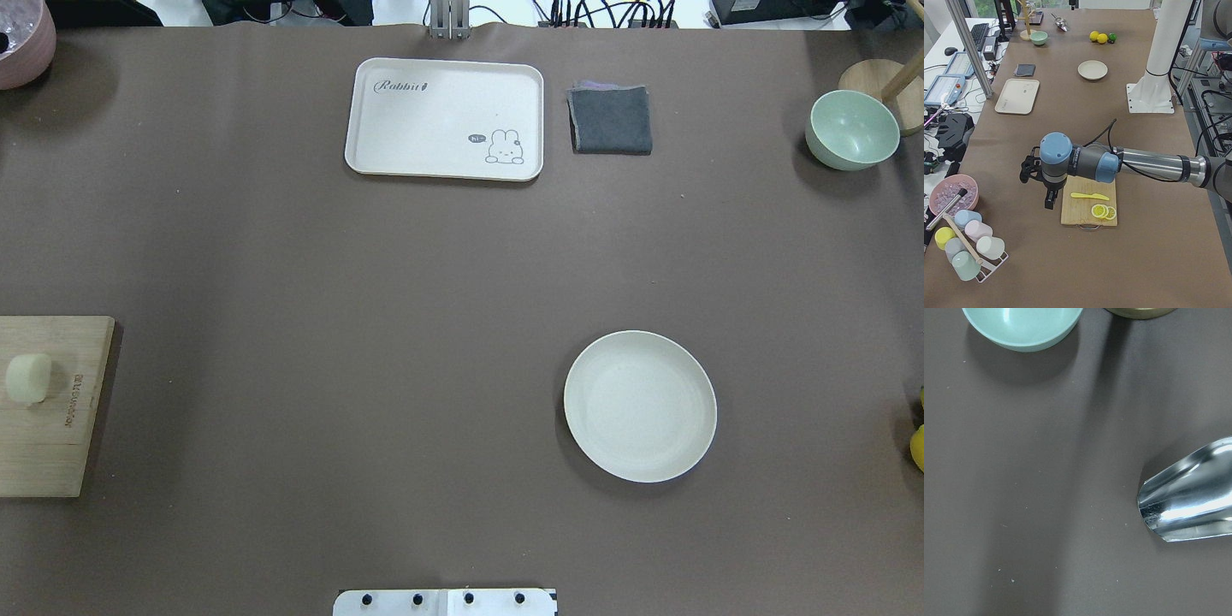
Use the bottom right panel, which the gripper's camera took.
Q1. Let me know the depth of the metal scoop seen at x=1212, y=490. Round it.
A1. I'd say 32 centimetres.

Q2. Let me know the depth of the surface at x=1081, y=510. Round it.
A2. I'd say 34 centimetres.

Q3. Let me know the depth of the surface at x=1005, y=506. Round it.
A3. I'd say 34 centimetres.

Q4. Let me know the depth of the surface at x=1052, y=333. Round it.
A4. I'd say 34 centimetres.

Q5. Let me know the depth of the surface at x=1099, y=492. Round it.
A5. I'd say 34 centimetres.

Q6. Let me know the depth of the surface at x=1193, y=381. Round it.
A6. I'd say 35 centimetres.

